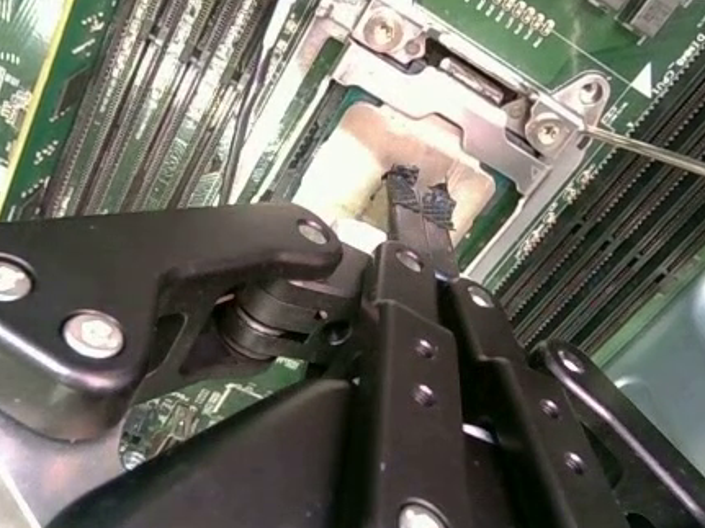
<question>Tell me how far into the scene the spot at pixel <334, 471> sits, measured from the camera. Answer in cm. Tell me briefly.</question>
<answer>From the lens, the spot at pixel <334, 471> is about 7.4 cm away.</answer>
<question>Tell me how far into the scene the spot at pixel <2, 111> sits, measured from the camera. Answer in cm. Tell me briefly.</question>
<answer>From the lens, the spot at pixel <2, 111> is about 16.0 cm away.</answer>
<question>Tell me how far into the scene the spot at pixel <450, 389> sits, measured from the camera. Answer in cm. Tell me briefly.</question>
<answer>From the lens, the spot at pixel <450, 389> is about 8.8 cm away.</answer>
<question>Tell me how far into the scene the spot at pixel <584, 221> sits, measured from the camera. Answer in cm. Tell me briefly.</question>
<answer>From the lens, the spot at pixel <584, 221> is about 17.1 cm away.</answer>
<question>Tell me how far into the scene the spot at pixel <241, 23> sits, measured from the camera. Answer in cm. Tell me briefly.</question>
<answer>From the lens, the spot at pixel <241, 23> is about 14.7 cm away.</answer>
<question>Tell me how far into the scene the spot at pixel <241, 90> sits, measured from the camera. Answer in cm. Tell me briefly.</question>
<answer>From the lens, the spot at pixel <241, 90> is about 15.5 cm away.</answer>
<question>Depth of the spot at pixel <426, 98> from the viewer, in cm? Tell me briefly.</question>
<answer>The spot at pixel <426, 98> lies at roughly 15.1 cm from the camera.</answer>
